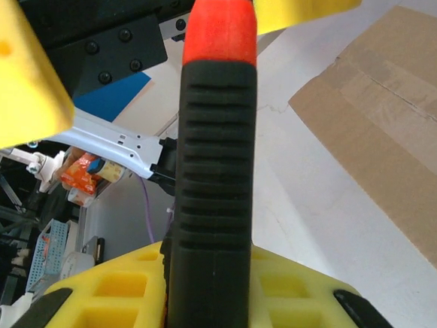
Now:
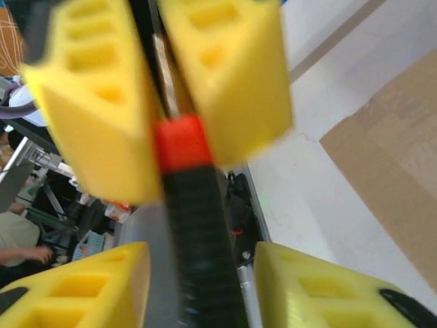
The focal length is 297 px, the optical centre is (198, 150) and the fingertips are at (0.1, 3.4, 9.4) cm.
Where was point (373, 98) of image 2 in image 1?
[339, 57]
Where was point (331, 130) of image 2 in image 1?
[299, 91]
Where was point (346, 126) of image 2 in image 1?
[314, 86]
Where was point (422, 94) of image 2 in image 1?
[385, 49]
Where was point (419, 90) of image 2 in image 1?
[382, 45]
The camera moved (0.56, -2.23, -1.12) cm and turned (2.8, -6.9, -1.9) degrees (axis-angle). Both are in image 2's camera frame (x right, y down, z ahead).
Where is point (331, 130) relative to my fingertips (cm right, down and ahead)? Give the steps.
Match in image 1: (299, 91)
Lens distortion: small
Without the rotation = (299, 91) rotated by (-2.8, 6.9, 1.9) degrees = (342, 107)
Disparity in y = 107 - 130 = -23 px
Pixels from centre = 107 - 150 = -43 px
Depth = (focal length * move down - pixels from centre * move ahead) / disparity = (297 * (-2.23) - (-43) * (-1.12)) / (-23) = (-662.31 - 48.16) / (-23) = -710.47 / (-23) = 30.9 cm
Right of the camera = (x - centre x) * depth / focal length = (331 - 198) * 30.9 / 297 = 13.8 cm
Down from the camera = (y - centre y) * depth / focal length = (130 - 150) * 30.9 / 297 = -2.1 cm
Offset = (right, down, depth) - fingertips = (13.8, -2.1, 30.9) - (0.1, 3.4, 9.4) = (13.7, -5.5, 21.5) cm
If I closed now, would that point be between the fingertips? no
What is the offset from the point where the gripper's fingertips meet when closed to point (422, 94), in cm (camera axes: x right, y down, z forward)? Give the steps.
Match in image 1: (385, 49)
Lens distortion: small
Without the rotation = (385, 49) rotated by (-2.8, 6.9, 1.9) degrees = (439, 64)
Disparity in y = 64 - 94 = -30 px
Pixels from centre = 64 - 150 = -86 px
Depth = (focal length * move down - pixels from centre * move ahead) / disparity = (297 * (-2.23) - (-86) * (-1.12)) / (-30) = (-662.31 - 96.32) / (-30) = -758.63 / (-30) = 25.3 cm
Right of the camera ≈ 19.4 cm
Down from the camera ≈ -4.8 cm
Offset = (right, down, depth) - fingertips = (19.4, -4.8, 25.3) - (0.1, 3.4, 9.4) = (19.3, -8.2, 15.9) cm
If I closed now, would that point be between the fingertips? no
